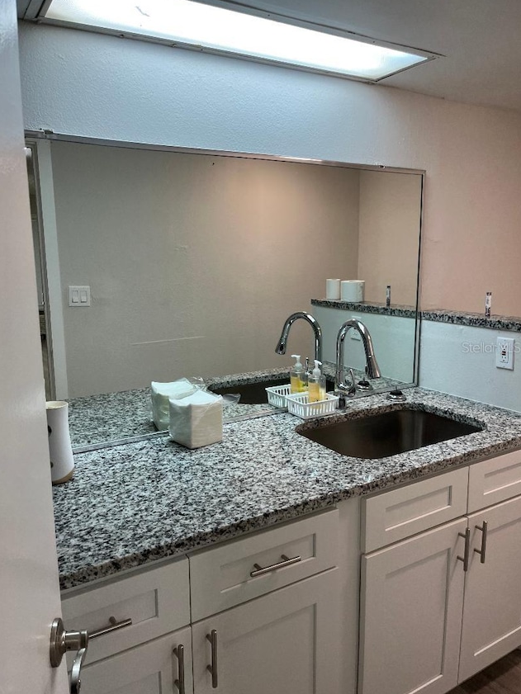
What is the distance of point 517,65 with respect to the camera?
1.81 metres

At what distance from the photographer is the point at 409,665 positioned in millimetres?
1505

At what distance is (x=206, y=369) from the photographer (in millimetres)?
1763

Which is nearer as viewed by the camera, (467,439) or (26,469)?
(26,469)

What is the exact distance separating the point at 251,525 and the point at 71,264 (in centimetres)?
91

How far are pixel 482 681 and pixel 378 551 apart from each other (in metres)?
0.90

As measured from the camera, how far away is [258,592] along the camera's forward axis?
1166 mm

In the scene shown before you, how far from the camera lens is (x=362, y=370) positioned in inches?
83.9

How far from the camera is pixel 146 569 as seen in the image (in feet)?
3.35

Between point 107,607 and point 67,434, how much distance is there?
471 mm

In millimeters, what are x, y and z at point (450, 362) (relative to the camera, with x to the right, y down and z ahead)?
(778, 64, 2096)

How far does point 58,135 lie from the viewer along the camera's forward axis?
55.2 inches

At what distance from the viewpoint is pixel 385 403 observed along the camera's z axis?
1.97 m

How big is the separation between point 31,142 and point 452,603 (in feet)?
5.96

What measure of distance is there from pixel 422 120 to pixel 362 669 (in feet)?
6.54

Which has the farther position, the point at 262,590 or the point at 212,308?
the point at 212,308

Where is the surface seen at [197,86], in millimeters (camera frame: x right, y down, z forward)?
(-195, -812, 1590)

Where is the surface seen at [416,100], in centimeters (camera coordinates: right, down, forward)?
(64, -100, 208)

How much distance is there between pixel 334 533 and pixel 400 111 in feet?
5.40

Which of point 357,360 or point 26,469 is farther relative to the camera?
point 357,360

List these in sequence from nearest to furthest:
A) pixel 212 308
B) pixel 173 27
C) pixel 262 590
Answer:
pixel 262 590 < pixel 173 27 < pixel 212 308

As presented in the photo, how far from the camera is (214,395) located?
1.59 metres

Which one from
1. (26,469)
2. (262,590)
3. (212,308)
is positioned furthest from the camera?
(212,308)
